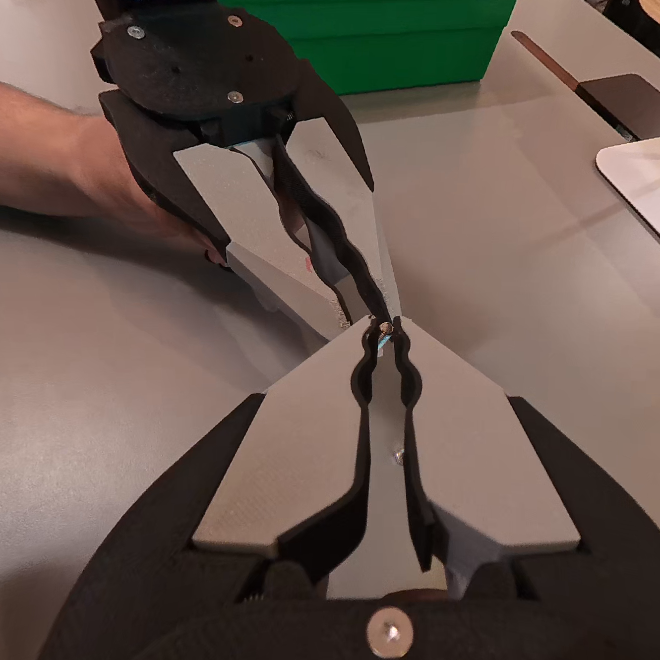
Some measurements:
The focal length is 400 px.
[INFO] lens-to-point (494, 22) distance: 14.9 inches
[INFO] point-to-point distance point (511, 181)–point (375, 38): 6.7 inches
[INFO] point (511, 181) distance to camera: 13.7 inches
[INFO] measured depth of point (226, 131): 7.1 inches
[INFO] Euclidean distance point (69, 380) to point (248, 203): 6.4 inches
[INFO] point (543, 327) depth from viewpoint: 10.4 inches
[INFO] closest between point (69, 380) and point (375, 38): point (69, 380)
[INFO] point (248, 203) distance from lens: 6.3 inches
